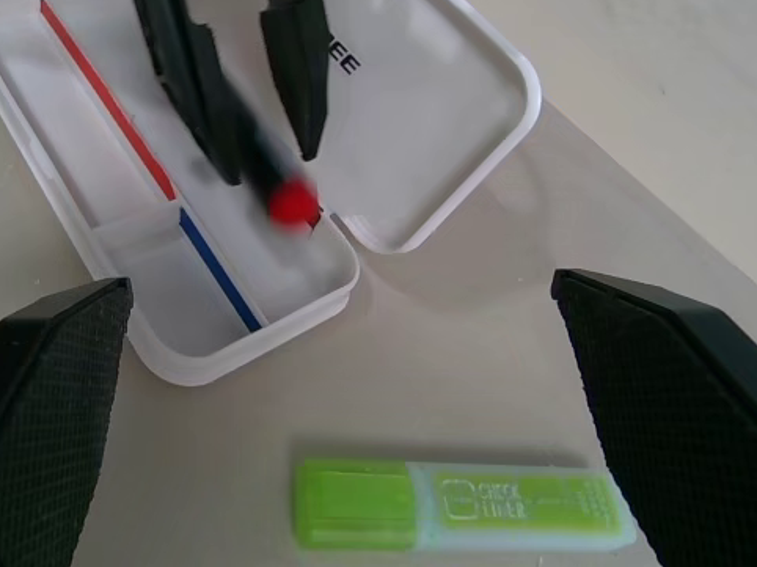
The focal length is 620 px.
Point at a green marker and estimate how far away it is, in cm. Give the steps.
Location: (352, 503)
Opposite edges: (464, 549), (465, 466)
Size in the image = sqrt((465 - 464)^2 + (549 - 466)^2) = 83 px
Actual size ≈ 2.5 cm
Depth = focal length * actual size / size in the image = 620 * 2.5 / 83 = 18.7 cm
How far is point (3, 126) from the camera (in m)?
0.257
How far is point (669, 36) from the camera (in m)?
0.483
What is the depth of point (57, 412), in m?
0.072
